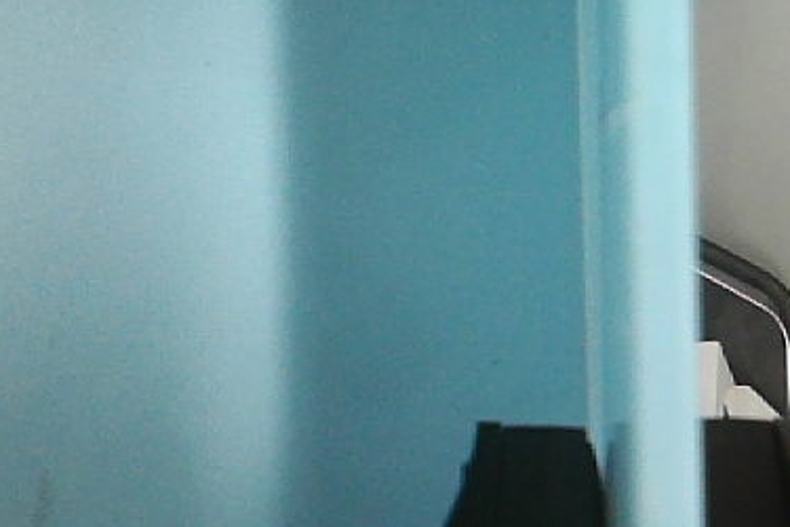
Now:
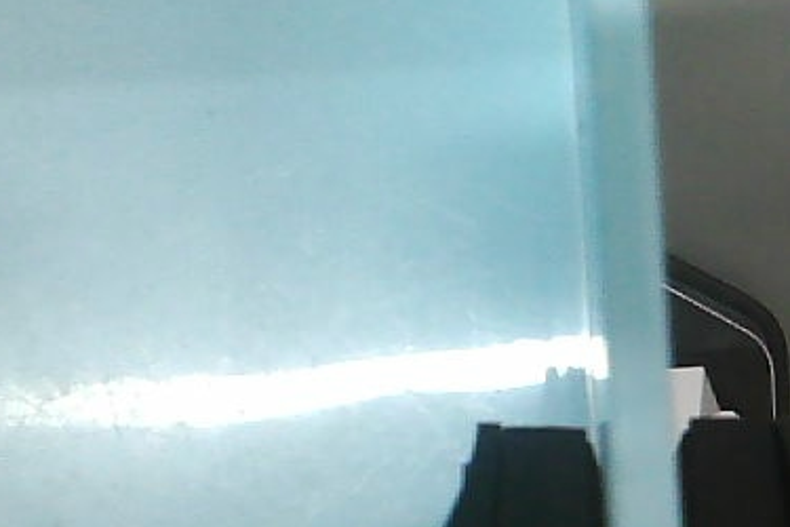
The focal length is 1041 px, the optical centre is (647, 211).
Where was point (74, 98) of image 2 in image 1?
[110, 71]
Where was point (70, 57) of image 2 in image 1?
[105, 34]
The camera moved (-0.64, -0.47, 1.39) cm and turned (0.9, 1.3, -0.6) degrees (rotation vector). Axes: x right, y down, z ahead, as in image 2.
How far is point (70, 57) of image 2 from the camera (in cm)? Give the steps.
Match in image 1: (105, 34)
Lens distortion: small
Corrected for the turn = (105, 34) rotated by (-0.9, -1.3, 0.6) degrees = (78, 43)
Shift in y = 43 - 57 = -14 px
Pixels from centre = 43 - 211 = -168 px
Depth = (focal length · move down - pixels from centre · move ahead) / shift = (1041 · (-0.47) - (-168) · 1.39) / (-14) = (-489.27 - (-233.52)) / (-14) = -255.75 / (-14) = 18.3 cm
